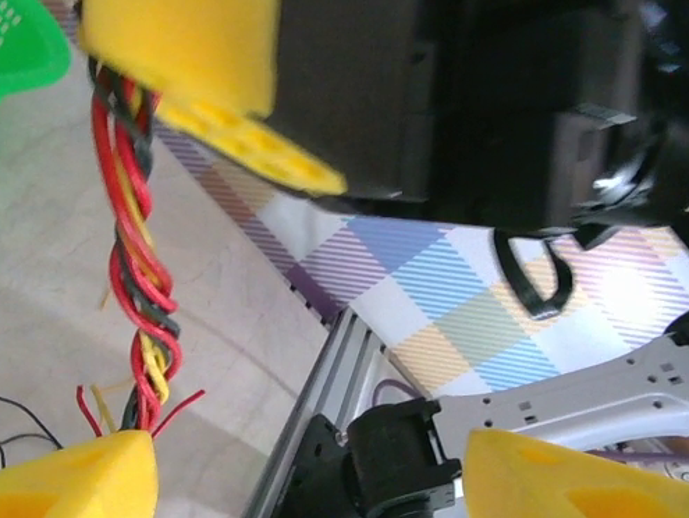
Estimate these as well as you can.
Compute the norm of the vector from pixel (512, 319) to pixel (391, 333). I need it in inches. 6.2 inches
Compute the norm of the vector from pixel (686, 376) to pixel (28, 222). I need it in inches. 19.9 inches
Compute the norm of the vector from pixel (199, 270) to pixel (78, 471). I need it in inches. 19.3 inches
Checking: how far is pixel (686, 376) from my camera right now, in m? 0.397 meters
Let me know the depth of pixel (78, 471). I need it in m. 0.074 meters
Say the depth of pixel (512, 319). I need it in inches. 28.2 inches
